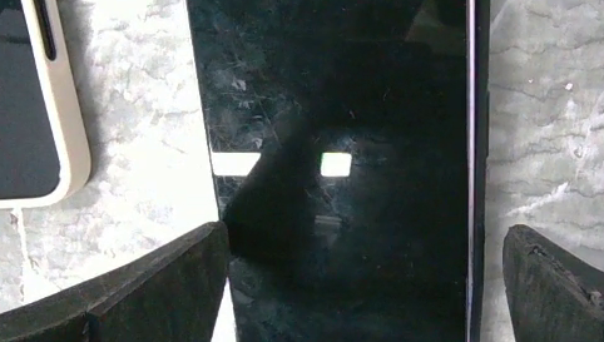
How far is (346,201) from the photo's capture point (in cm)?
14.7

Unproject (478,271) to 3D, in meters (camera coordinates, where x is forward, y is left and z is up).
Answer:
(0.146, -0.049, -0.028)

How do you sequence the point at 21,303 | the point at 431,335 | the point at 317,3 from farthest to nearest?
the point at 21,303, the point at 431,335, the point at 317,3

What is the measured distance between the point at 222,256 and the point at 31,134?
72mm

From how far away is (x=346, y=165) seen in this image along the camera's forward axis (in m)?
0.144

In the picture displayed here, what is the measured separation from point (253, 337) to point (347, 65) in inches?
3.56

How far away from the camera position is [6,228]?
206 millimetres

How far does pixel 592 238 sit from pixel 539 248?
4.6 cm

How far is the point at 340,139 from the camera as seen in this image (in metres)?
0.142

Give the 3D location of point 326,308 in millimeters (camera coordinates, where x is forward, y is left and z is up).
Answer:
(161, -8, -41)

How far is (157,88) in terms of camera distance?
173 millimetres

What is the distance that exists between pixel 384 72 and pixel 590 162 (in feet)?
0.209

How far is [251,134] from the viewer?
150 mm

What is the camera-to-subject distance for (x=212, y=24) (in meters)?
0.142

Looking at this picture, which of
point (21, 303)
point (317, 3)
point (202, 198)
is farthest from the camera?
point (21, 303)

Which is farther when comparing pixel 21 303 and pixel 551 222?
pixel 21 303

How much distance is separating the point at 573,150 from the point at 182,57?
4.57 inches

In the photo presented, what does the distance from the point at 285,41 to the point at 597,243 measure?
0.104 metres

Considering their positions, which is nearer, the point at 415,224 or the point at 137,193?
the point at 415,224

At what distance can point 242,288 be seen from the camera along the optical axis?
168 millimetres

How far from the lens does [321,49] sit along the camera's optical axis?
135 mm

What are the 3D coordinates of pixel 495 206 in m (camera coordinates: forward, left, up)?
(0.152, -0.056, -0.010)

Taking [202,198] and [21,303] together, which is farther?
[21,303]
